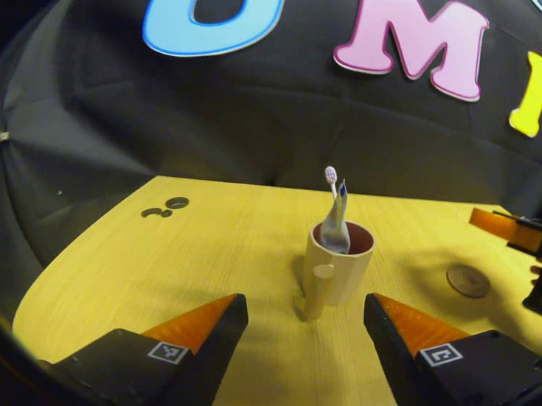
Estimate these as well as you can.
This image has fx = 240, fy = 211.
The surface at (203, 289) — depth (inches)? Roughly is fine.
11
Is it the surface at (256, 306) or the surface at (234, 98) that's closer to the camera?
surface at (256, 306)
Depth check: which is nearer the camera, the surface at (414, 295) or the surface at (142, 82)?
surface at (414, 295)
how far is it the surface at (414, 295) to the surface at (256, 306)
(in inches) Roughly is fine.
9
What distance separates the surface at (470, 151) from the camera (inches)? Roughly is fine.
17
More than 14 inches between the camera and the surface at (284, 173)?
yes
Say how far the surface at (470, 151) is from the surface at (284, 173). (in inches) Roughly is fine.
19
How far is it from the surface at (142, 82) over to the surface at (234, 98) (inches)? Roughly is fine.
9
